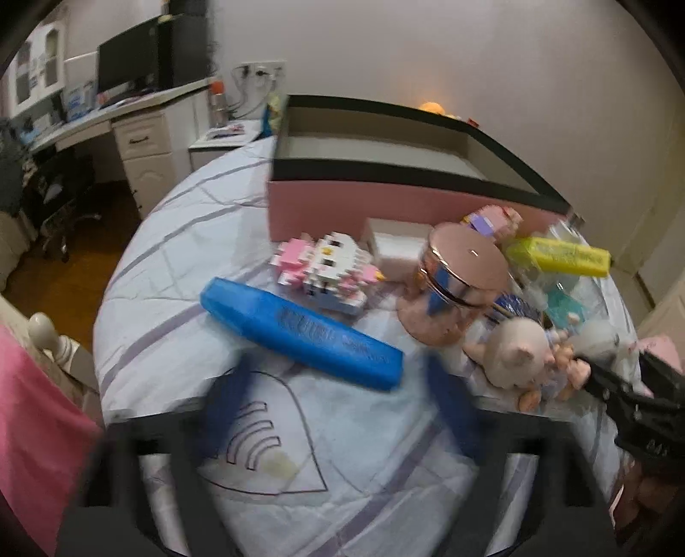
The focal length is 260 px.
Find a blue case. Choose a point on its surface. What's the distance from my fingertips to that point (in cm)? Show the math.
Where the fingertips would meet: pixel (335, 350), depth ~ 13.1 cm
Blue case: pixel (300, 332), depth ~ 10.9 cm
Ahead = object depth - fingertip depth = 10.9 - 13.1 = -2.2 cm
Right of the fingertips ~ -1.5 cm
Down from the fingertips ~ -1.4 cm
Straight-line distance = sqrt(ahead**2 + right**2 + down**2) = sqrt((-2.2)**2 + (-1.5)**2 + (-1.4)**2) = 3.0 cm
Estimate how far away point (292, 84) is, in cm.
105.0
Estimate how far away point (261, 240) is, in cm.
16.9
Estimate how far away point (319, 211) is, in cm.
16.3
